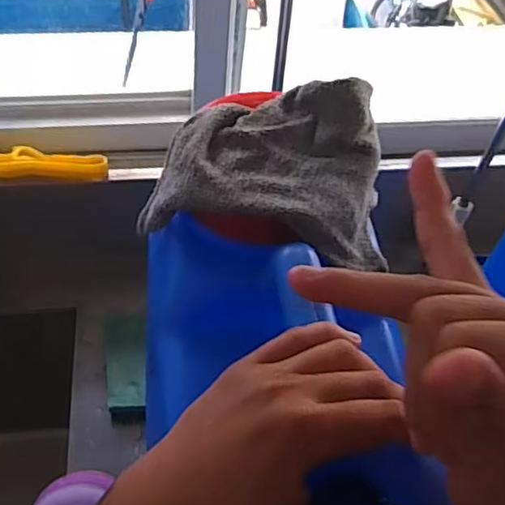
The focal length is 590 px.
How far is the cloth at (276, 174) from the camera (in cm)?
38.4
